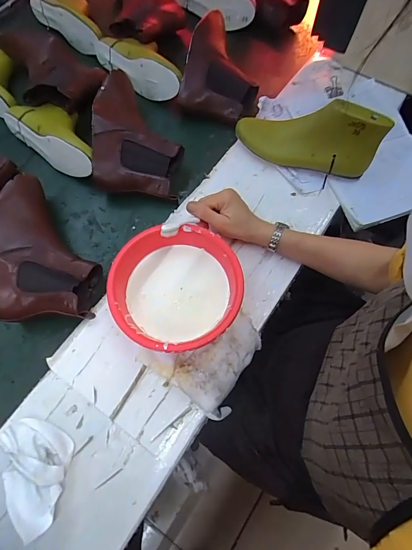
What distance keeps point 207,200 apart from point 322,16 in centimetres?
52.5

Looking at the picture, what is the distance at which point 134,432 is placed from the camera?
1.496 feet

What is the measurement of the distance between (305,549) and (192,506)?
37.6 cm

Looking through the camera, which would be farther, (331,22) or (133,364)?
(331,22)

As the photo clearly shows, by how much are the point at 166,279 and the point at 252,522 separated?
39.63 inches

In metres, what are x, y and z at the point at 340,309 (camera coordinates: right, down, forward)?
(0.232, 0.059, 0.553)

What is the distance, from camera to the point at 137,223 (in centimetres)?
61.5

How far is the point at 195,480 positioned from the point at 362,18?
3.547 ft

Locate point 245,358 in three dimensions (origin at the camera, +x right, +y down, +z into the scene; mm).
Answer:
(62, 130, 497)

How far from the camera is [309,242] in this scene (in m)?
0.51

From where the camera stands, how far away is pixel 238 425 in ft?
1.68

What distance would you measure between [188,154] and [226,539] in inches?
46.13

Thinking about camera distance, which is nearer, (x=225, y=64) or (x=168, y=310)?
(x=168, y=310)

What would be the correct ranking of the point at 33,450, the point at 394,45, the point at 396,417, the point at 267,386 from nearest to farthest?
1. the point at 396,417
2. the point at 33,450
3. the point at 267,386
4. the point at 394,45

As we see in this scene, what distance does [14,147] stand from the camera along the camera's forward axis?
0.67m

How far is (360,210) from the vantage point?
58.5 cm

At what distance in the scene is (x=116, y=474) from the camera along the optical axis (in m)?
0.44

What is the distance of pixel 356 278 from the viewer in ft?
1.63

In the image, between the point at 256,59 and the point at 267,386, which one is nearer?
the point at 267,386

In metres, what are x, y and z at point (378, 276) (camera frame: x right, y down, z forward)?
(0.258, 0.002, 0.477)

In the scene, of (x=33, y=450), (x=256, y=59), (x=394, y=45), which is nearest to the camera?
(x=33, y=450)

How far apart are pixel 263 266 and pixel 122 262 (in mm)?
236

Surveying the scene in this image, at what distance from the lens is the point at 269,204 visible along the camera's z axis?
59.6 centimetres
